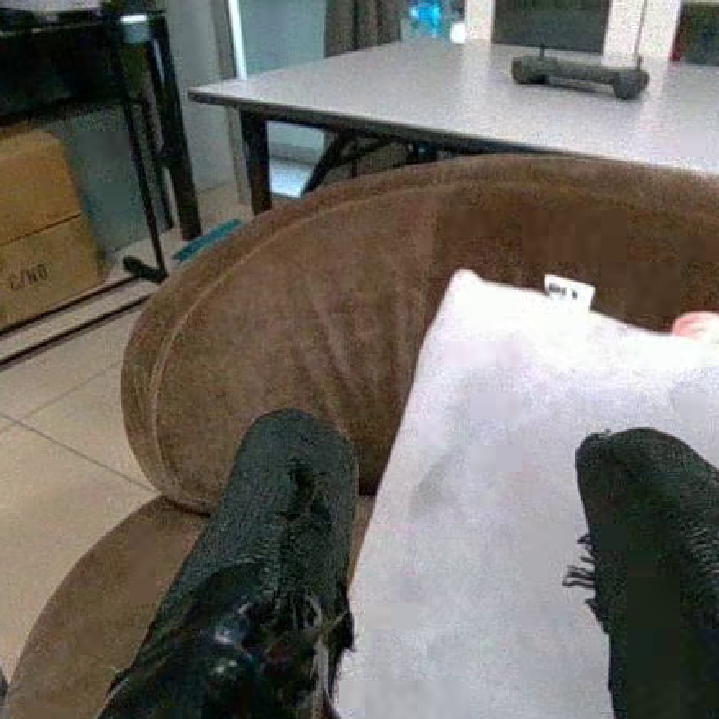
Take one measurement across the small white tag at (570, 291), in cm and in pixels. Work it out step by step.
Actual size ≈ 3.1 cm
Endpoints: (543, 283), (593, 299)
Size in the image = √((593 - 543)² + (299 - 283)²) = 52 px
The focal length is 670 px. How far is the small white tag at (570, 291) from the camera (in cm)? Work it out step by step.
Depth = focal length · actual size / size in the image = 670 · 3.1 / 52 = 39.9 cm
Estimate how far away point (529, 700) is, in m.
0.297
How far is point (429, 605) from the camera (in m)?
0.344
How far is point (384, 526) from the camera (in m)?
0.391
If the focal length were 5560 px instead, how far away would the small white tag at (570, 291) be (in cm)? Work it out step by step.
Depth = focal length · actual size / size in the image = 5560 · 3.1 / 52 = 331.5 cm
